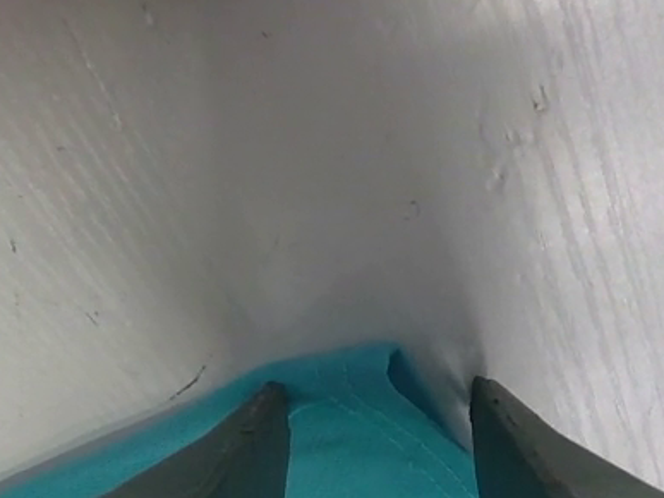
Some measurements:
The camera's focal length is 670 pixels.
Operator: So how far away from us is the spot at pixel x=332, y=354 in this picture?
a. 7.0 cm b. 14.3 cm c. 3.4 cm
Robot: b. 14.3 cm
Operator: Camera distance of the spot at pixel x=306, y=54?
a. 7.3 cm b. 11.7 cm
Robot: b. 11.7 cm
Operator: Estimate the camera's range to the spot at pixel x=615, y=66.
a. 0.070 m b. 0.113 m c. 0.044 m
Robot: b. 0.113 m
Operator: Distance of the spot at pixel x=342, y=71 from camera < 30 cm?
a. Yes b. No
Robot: a. Yes
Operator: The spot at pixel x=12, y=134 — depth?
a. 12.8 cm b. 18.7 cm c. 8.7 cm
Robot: a. 12.8 cm
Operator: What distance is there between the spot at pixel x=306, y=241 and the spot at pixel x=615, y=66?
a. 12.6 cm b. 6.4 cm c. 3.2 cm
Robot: b. 6.4 cm
